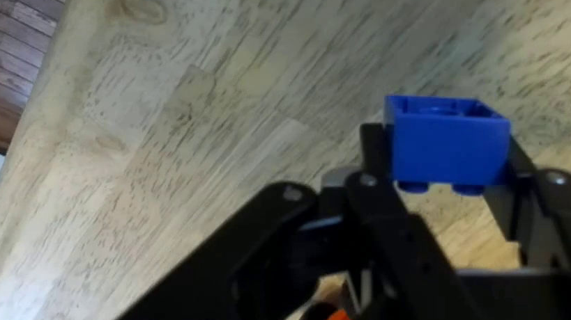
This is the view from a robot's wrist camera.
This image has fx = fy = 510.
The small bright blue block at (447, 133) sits 13.8 centimetres from the camera.
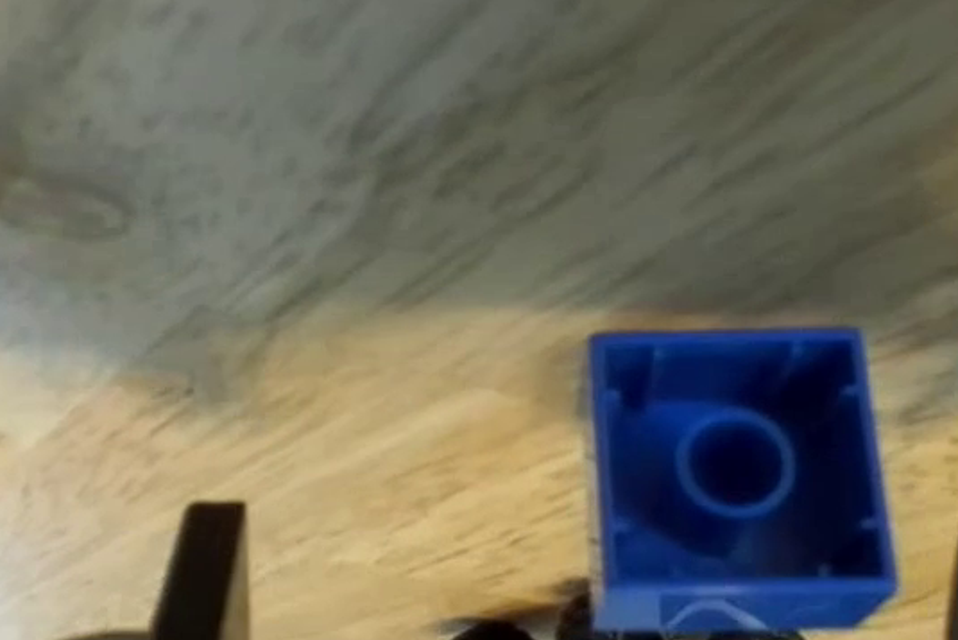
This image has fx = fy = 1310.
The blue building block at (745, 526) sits 15.1 centimetres from the camera.
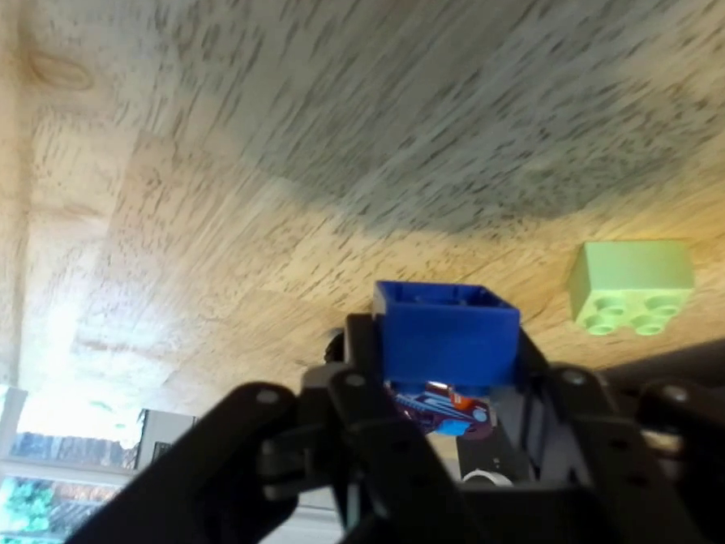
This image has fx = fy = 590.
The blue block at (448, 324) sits 13.6 centimetres from the camera.
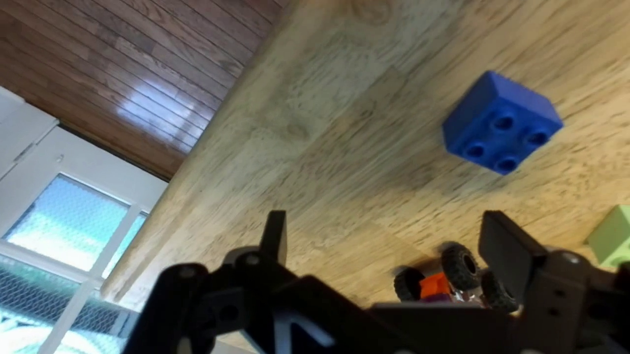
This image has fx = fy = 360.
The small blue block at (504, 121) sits 14.3 centimetres from the camera.
